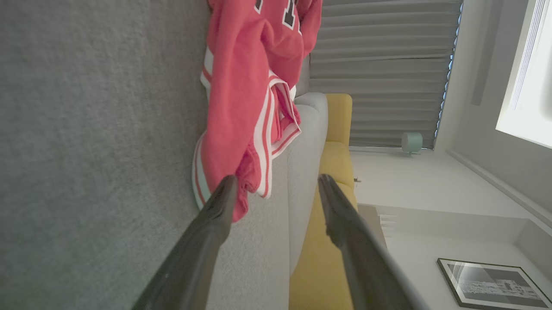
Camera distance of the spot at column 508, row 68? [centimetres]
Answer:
229.7
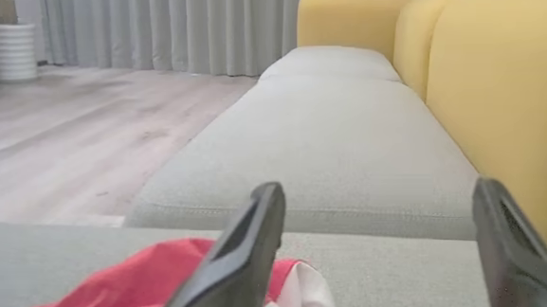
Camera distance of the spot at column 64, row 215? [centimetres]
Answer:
143.4
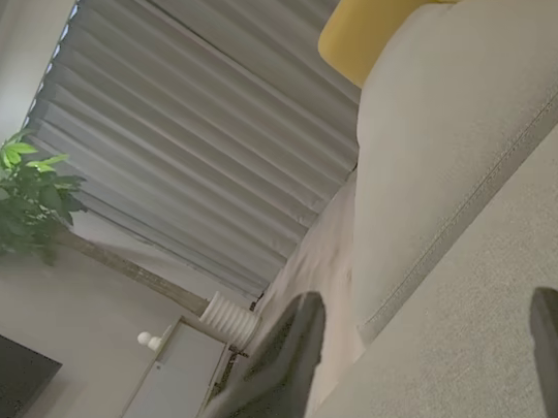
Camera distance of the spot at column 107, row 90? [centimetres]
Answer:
403.9
